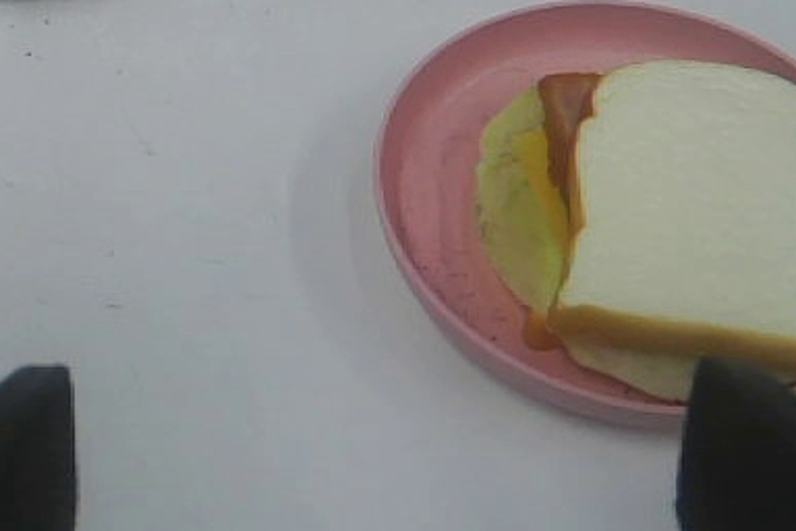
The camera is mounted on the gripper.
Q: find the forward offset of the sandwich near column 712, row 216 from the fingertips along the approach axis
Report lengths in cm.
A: 24.0
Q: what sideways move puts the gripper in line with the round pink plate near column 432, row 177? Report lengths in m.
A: right: 0.029
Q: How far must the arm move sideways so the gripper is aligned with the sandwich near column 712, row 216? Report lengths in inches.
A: right: 4.9
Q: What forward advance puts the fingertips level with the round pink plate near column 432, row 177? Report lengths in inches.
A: 12.2
